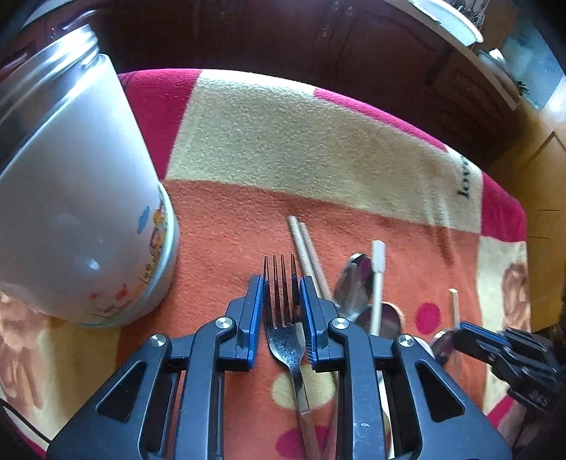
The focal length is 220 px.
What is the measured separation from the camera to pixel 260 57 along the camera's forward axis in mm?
611

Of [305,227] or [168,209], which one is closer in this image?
[168,209]

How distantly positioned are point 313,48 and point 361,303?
81.4cm

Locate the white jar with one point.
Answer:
[71, 212]

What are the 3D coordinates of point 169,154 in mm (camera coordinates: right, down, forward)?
(-81, -57, 138)

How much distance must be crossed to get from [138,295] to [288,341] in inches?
3.33

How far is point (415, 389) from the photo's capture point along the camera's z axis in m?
0.04

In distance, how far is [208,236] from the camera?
5.27 inches

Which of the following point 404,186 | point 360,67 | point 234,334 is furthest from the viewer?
point 360,67

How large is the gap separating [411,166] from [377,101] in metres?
0.76

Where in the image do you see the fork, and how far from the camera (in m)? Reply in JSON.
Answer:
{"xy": [285, 318], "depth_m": 0.119}

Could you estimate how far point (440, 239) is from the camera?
0.18 meters

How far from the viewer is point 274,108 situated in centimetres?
14.5

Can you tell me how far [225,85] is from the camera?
0.451 feet

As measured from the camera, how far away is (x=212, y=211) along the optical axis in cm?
13.9

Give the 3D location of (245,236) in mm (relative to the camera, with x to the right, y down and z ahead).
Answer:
(-22, 3, 139)

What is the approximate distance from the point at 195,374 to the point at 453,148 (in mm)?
1235

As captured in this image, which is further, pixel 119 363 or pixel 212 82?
pixel 212 82

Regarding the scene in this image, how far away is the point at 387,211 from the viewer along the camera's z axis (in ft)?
0.55
